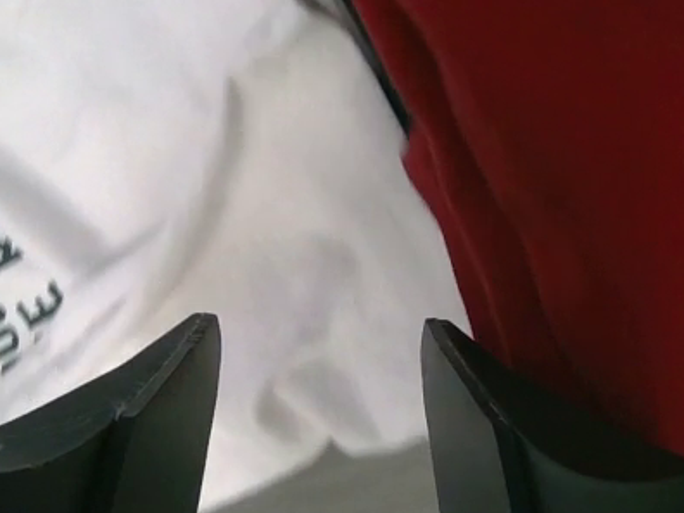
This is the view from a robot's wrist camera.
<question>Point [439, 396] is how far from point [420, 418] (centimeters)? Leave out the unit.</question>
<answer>9.9</answer>
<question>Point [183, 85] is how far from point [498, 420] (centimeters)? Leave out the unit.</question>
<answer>17.2</answer>
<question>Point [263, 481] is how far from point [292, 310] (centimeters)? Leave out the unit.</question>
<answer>7.0</answer>
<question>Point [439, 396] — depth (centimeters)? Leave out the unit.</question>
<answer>12.1</answer>
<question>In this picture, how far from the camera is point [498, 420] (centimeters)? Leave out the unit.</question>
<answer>8.8</answer>
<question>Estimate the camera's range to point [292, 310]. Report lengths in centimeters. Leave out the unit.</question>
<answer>22.6</answer>
